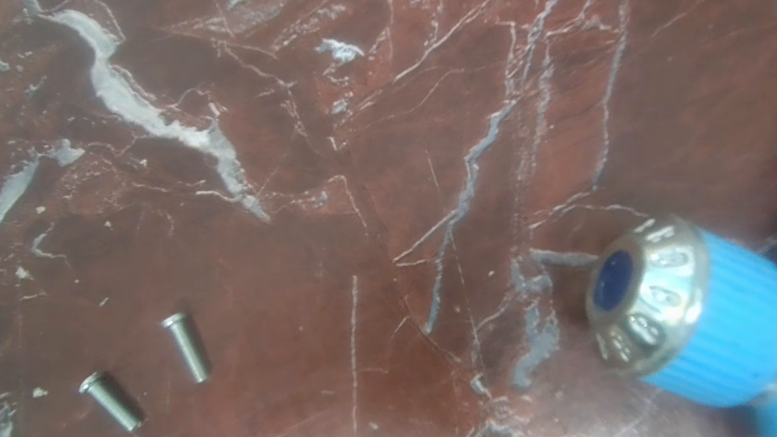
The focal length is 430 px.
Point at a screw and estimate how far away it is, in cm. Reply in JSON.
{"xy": [93, 386], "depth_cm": 14.9}
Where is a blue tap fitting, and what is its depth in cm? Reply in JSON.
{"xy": [703, 322], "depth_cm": 9.1}
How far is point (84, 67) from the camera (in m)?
0.161
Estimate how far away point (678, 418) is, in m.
0.125
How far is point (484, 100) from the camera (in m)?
0.141
